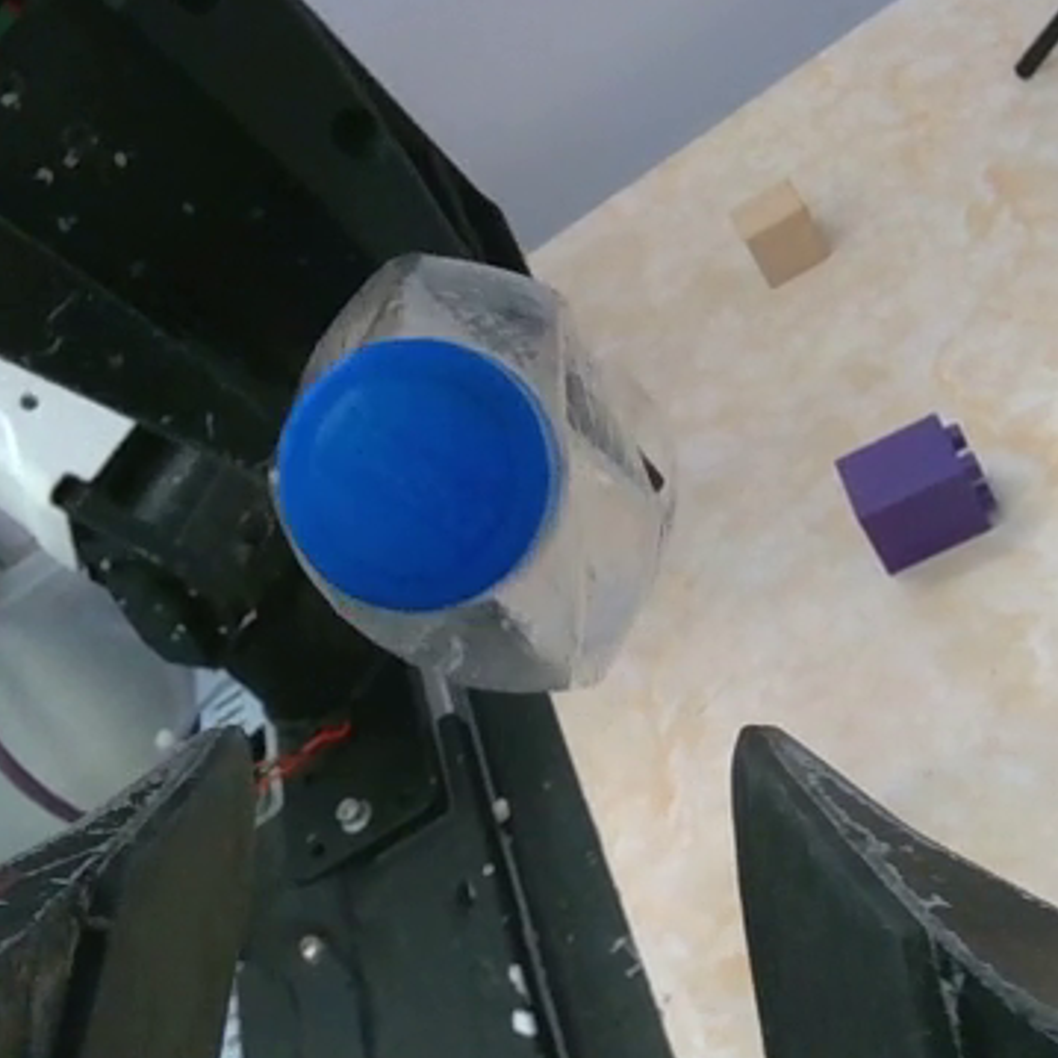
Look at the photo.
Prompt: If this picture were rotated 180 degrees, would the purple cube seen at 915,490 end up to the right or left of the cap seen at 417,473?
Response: left

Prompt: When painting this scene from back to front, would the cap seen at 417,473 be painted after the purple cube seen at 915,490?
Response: yes

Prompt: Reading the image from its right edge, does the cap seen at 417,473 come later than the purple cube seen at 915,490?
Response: yes

